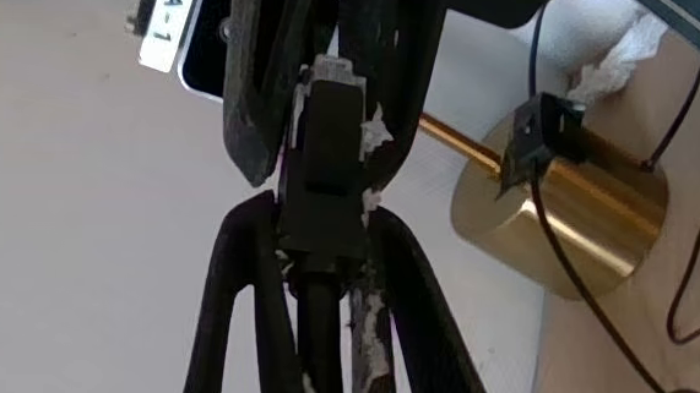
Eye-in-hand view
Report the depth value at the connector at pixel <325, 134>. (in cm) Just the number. 12.2
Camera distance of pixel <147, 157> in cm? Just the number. 53.3
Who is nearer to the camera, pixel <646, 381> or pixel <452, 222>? pixel <646, 381>
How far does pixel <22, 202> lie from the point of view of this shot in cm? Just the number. 47.2
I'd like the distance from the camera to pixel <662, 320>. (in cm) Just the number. 54.3
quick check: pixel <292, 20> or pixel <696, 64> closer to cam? pixel <292, 20>
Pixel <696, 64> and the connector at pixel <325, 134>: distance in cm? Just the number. 58.5
